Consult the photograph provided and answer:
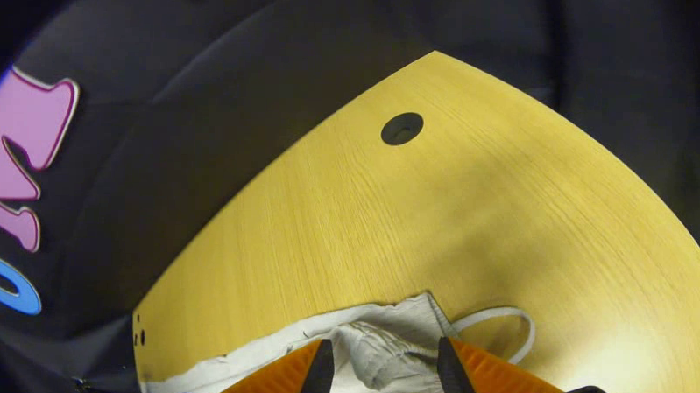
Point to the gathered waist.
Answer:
(383, 358)

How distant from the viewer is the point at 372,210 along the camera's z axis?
286 mm

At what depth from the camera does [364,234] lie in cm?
27.3

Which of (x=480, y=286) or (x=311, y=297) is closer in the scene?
(x=480, y=286)

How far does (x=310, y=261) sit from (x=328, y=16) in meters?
0.363

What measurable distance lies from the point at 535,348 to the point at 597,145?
0.677ft

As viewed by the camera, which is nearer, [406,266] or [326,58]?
[406,266]

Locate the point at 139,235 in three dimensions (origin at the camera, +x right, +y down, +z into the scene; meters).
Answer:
(-0.417, 0.070, 0.438)

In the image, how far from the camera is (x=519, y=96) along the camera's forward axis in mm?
263

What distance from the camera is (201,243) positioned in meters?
0.473

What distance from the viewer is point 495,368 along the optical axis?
8.7cm

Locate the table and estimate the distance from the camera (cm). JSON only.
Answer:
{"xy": [484, 217], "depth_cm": 21.3}

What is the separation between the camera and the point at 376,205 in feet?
0.944

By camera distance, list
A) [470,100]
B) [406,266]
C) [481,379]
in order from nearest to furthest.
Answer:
[481,379] → [406,266] → [470,100]

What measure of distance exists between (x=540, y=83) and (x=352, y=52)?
0.335m

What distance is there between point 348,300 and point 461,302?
103 mm

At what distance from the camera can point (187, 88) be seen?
1.033ft

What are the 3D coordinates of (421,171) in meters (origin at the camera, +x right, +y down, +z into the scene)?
(0.072, -0.029, 0.280)

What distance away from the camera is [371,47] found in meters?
0.379
